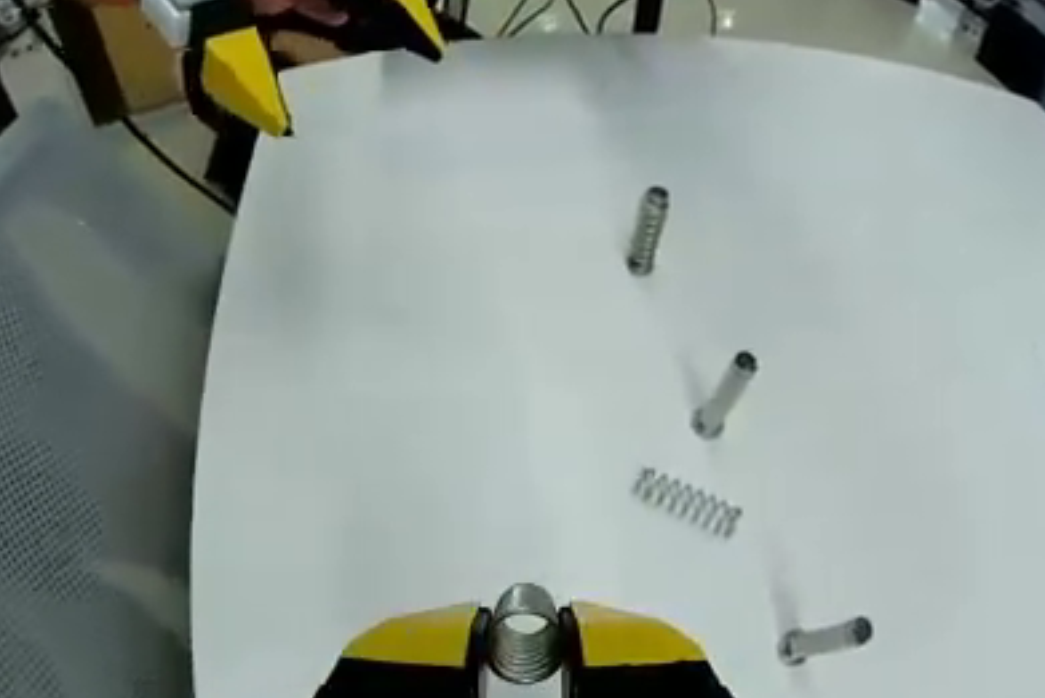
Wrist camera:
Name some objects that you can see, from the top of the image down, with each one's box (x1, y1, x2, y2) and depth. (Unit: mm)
1. metal pin: [625, 187, 668, 275], 284 mm
2. metal pin: [692, 350, 756, 439], 260 mm
3. metal pin: [778, 615, 874, 666], 199 mm

